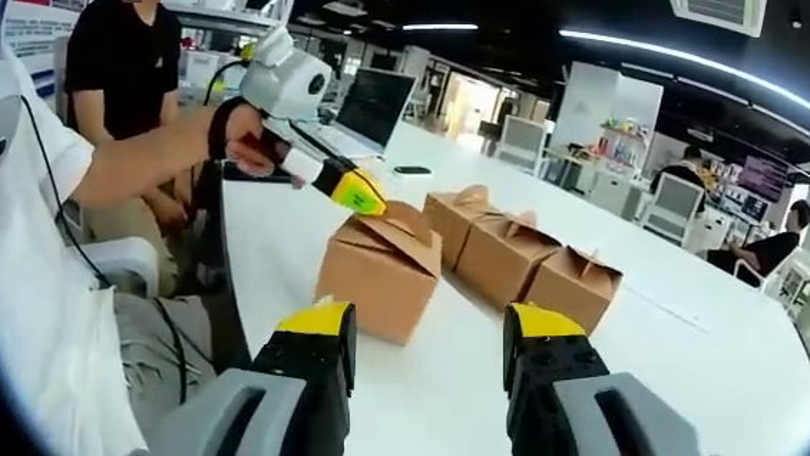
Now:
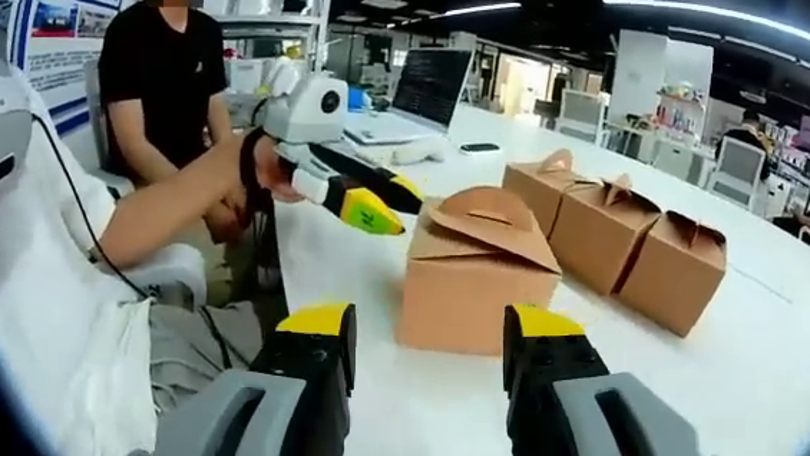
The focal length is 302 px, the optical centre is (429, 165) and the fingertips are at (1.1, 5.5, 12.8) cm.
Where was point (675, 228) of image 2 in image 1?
[572, 261]
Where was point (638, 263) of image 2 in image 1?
[533, 287]
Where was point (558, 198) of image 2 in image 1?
[467, 226]
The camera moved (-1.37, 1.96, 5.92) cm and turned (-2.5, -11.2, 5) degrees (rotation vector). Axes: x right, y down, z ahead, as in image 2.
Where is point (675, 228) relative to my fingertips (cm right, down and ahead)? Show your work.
Match in image 1: (572, 261)
Lens distortion: too large to triangulate
Depth by eye ~ 23.0 cm
Right of the camera ~ 25.6 cm
Down from the camera ~ 6.6 cm
Offset = (right, down, depth) - fingertips = (25.6, 6.6, 23.0) - (1.1, 5.5, 12.8) = (24.5, 1.1, 10.2) cm
Is that point where the fingertips would close? no
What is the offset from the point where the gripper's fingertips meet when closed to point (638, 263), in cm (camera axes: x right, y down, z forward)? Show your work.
Match in image 1: (533, 287)
Lens distortion: too large to triangulate
Depth by eye ~ 22.8 cm
Right of the camera ~ 20.2 cm
Down from the camera ~ 9.4 cm
Offset = (right, down, depth) - fingertips = (20.2, 9.4, 22.8) - (1.1, 5.5, 12.8) = (19.1, 3.9, 10.0) cm
Is that point where the fingertips would close? no
